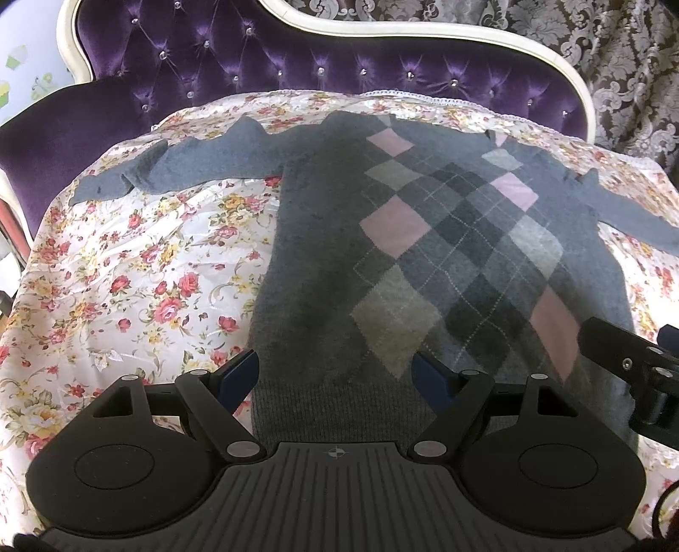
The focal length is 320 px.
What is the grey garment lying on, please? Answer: A floral bedspread
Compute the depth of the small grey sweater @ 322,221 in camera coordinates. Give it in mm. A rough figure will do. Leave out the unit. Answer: 276
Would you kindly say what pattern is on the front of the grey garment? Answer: Argyle diamonds
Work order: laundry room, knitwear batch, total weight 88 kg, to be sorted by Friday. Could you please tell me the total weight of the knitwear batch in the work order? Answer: 88 kg
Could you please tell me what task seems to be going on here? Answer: Handling or folding a sweater
